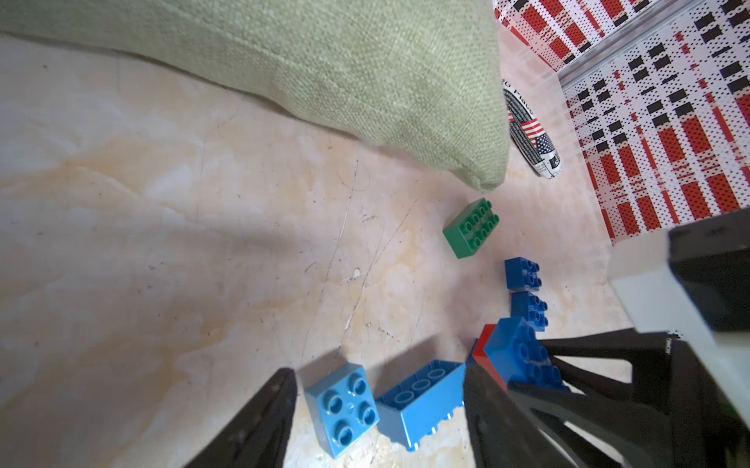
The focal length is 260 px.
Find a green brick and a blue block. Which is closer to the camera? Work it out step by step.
Green brick: pixel (467, 231), depth ≈ 24.3 cm
Blue block: pixel (420, 403), depth ≈ 15.9 cm
Comparison: 15.9 < 24.3
Closer to the camera: blue block
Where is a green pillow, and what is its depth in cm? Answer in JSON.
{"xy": [386, 70], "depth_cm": 11.4}
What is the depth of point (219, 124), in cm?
16.5
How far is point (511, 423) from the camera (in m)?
0.065
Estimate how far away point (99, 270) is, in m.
0.119
